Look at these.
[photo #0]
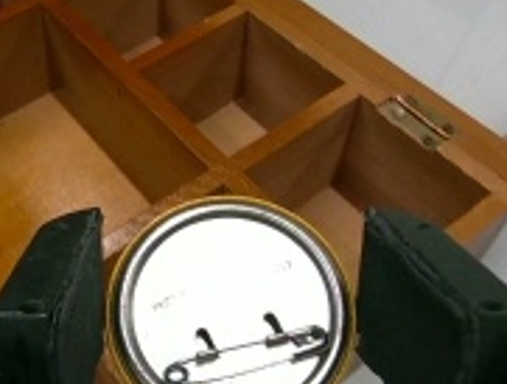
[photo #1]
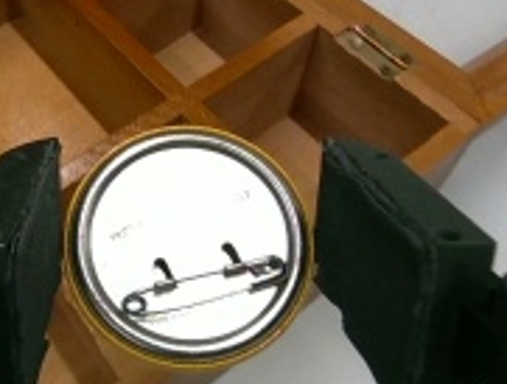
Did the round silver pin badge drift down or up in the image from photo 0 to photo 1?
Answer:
Up
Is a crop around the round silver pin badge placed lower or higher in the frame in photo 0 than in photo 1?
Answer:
Lower
